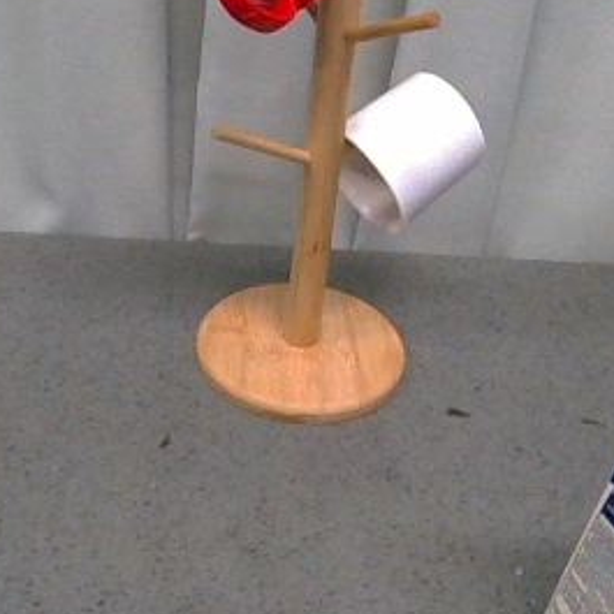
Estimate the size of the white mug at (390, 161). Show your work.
Real span ≈ 8.6 cm
Edges: (350, 198), (462, 97)
Span in pixels = √((462 - 350)² + (198 - 97)²) = 151 px
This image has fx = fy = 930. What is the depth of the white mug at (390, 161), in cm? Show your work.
Distance = focal length × real span / span in pixels = 930 × 8.6 / 151 = 53.0 cm
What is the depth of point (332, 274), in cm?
66.5
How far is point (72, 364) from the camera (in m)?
0.560
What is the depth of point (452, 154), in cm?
50.4
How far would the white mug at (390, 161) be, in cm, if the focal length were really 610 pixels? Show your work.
Distance = focal length × real span / span in pixels = 610 × 8.6 / 151 = 34.7 cm
